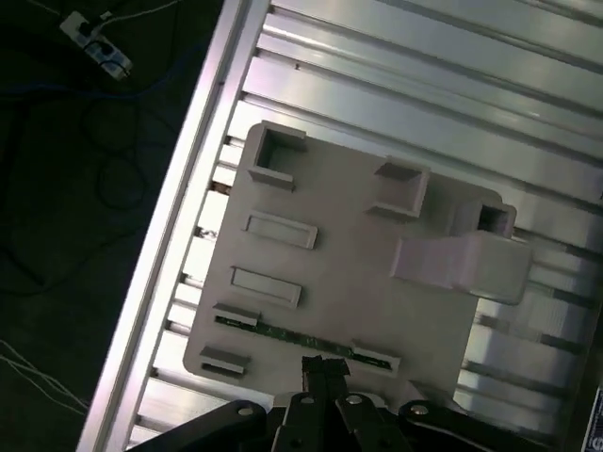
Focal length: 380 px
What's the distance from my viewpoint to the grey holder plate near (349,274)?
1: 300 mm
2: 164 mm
1: 300 mm
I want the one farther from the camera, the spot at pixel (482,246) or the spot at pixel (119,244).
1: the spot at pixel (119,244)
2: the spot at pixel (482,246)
1: the spot at pixel (119,244)
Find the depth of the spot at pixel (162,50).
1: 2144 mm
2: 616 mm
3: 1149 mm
3: 1149 mm
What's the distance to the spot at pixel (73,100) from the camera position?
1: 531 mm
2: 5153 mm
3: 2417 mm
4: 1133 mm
4: 1133 mm
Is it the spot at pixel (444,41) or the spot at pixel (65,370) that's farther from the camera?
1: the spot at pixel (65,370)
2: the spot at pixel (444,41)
1: the spot at pixel (65,370)
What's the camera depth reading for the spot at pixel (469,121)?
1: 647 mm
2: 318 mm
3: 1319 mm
2: 318 mm
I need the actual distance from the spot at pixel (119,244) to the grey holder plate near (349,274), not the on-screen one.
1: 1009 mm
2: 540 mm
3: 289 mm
1: 1009 mm
